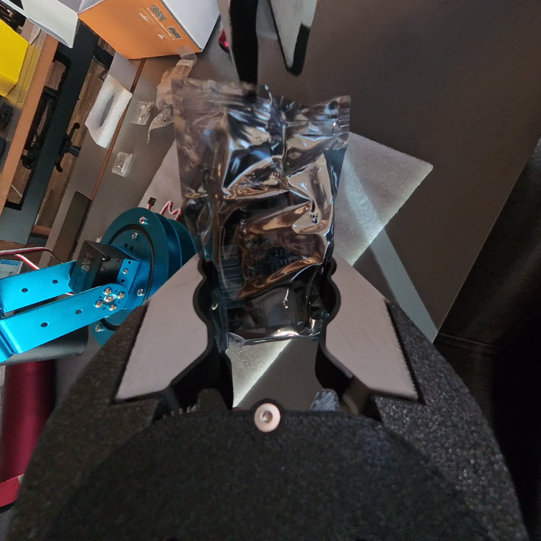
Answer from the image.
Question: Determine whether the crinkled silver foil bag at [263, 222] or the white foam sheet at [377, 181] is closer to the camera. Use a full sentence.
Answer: Of the crinkled silver foil bag at [263, 222] and the white foam sheet at [377, 181], the shallower in depth is the crinkled silver foil bag.

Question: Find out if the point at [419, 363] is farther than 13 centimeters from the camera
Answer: No

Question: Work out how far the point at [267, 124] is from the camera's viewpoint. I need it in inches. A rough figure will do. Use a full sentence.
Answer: In camera coordinates, the point at [267, 124] has a depth of 4 inches.

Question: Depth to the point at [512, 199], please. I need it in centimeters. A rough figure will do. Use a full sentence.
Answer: The distance between the lens and the point at [512, 199] is 22 centimeters.

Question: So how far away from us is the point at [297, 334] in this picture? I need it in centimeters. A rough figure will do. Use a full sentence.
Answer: The point at [297, 334] appears at a camera distance of 13 centimeters.

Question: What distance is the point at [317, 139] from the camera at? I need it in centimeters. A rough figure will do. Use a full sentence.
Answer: From where the picture was taken, the point at [317, 139] is about 11 centimeters away.

